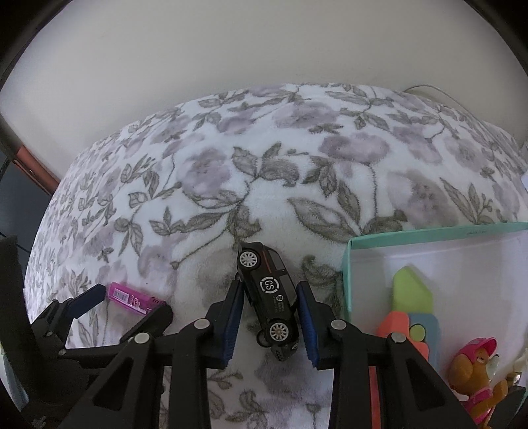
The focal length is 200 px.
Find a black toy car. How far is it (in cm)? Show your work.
Location: (271, 295)
Opposite edges: (251, 305), (295, 291)
Apparent span = √((295 − 251)² + (305 − 291)²) = 46 px
True span ≈ 2.5 cm
Distance = focal length × true span ÷ apparent span = 200 × 2.5 ÷ 46 = 10.9 cm
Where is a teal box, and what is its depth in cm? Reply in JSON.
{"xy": [429, 236], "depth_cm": 9.9}
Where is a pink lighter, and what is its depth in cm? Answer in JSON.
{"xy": [132, 297], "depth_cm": 14.1}
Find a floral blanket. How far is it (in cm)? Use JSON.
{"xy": [297, 165], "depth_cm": 17.0}
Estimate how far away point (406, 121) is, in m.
0.172
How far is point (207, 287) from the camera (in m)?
0.142
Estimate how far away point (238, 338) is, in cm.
12.2
